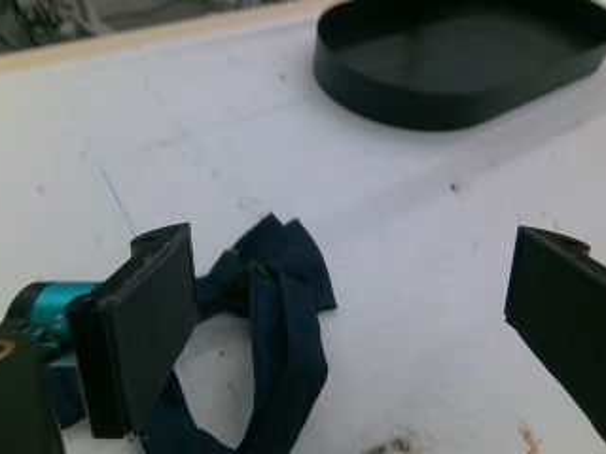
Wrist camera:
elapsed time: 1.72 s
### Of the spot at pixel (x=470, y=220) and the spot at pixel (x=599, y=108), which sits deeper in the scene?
The spot at pixel (x=599, y=108)

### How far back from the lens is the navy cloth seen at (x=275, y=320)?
15.7 cm

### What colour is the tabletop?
The tabletop is white, with some marks and stains on it.

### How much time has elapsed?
1.72 seconds

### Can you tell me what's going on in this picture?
A gripper with dark pads is over a marked white surface, with a strip of dark navy fabric between its fingers and a black tray farther back.

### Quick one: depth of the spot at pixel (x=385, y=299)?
19.1 cm

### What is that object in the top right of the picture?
It looks like a shallow black tray with rounded ends.

